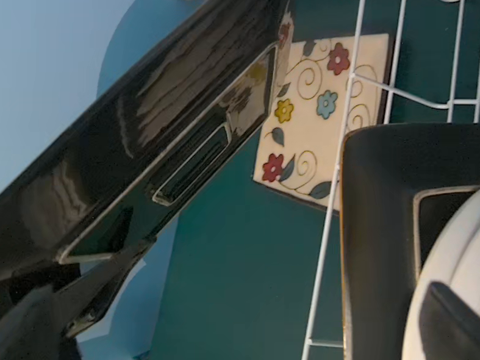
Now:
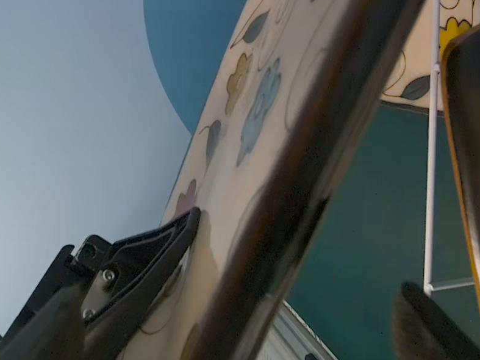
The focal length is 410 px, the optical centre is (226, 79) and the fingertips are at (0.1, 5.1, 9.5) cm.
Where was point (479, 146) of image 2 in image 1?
[355, 201]
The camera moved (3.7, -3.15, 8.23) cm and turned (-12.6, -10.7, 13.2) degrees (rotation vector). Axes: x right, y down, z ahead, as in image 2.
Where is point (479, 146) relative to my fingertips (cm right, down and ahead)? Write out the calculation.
Match in image 1: (355, 201)
Lens distortion: small, but non-square pixels can throw off triangulation
Depth ≈ 13.4 cm
Right of the camera = (x - centre x) × depth / focal length = (479 - 226) × 13.4 / 410 = 8.3 cm
Down from the camera = (y - centre y) × depth / focal length = (146 - 79) × 13.4 / 410 = 2.2 cm
Offset = (right, down, depth) - fingertips = (8.3, 2.2, 13.4) - (0.1, 5.1, 9.5) = (8.2, -2.9, 3.9) cm
Is that point where the fingertips would close? no
